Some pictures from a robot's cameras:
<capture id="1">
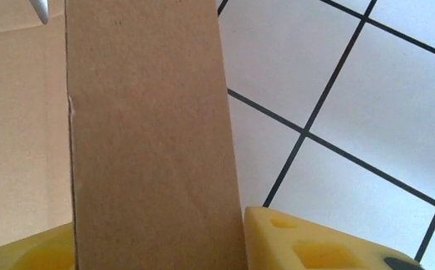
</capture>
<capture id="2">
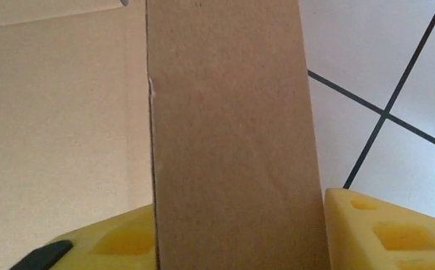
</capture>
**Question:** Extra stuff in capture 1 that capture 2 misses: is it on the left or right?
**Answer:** Right

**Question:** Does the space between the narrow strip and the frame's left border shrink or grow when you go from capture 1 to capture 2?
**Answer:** Grow

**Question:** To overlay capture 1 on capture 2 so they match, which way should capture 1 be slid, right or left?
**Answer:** Right

